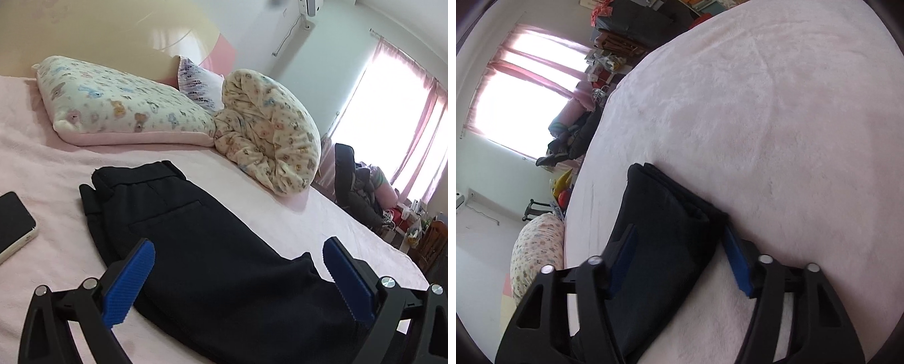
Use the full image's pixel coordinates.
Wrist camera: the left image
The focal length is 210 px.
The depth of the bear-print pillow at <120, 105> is 35.1 centimetres.
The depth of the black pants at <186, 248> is 22.6 centimetres.
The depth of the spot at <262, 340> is 16.4 centimetres.
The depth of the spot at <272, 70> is 229.1 centimetres.
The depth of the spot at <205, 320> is 15.9 centimetres.
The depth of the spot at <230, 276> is 22.7 centimetres.
